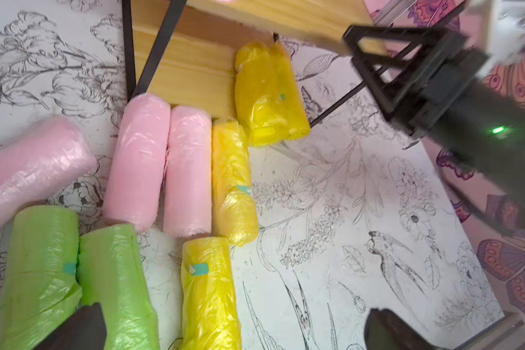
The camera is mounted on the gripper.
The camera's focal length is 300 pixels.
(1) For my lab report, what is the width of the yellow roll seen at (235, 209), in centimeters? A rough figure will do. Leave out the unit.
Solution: 5
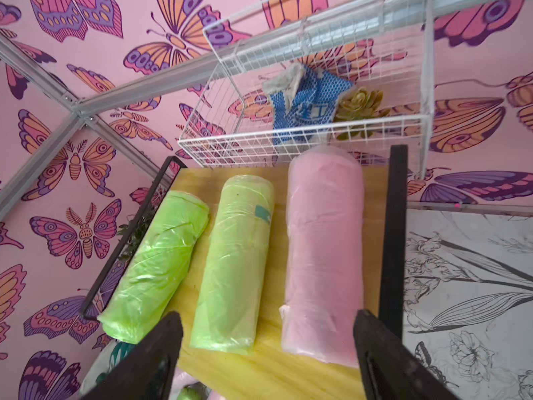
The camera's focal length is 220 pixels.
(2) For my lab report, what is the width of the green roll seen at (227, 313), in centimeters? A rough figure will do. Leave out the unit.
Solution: 4
